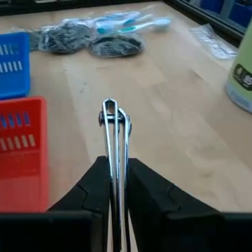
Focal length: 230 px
the depth at the point at column 154, row 46?

approximately 405 mm

how far is the point at column 17, row 185 from the point at column 58, row 198 in real life

approximately 40 mm

What's the depth to the point at column 201, row 12?

approximately 491 mm

